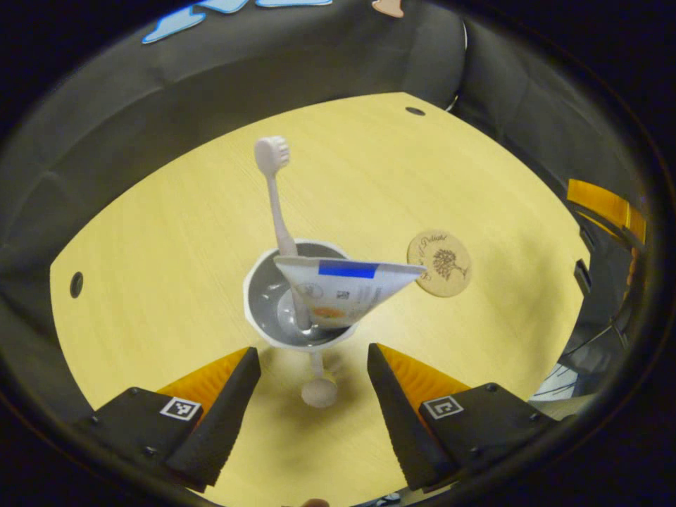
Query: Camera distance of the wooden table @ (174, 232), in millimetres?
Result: It's 274 millimetres away.
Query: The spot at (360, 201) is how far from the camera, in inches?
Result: 12.7 inches, roughly.
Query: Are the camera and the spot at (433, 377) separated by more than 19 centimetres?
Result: no
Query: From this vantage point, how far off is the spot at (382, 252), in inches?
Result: Somewhere near 11.5 inches.
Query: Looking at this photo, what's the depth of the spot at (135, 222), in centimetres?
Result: Estimated at 26.8 centimetres.
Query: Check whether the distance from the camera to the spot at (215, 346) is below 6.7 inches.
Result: no
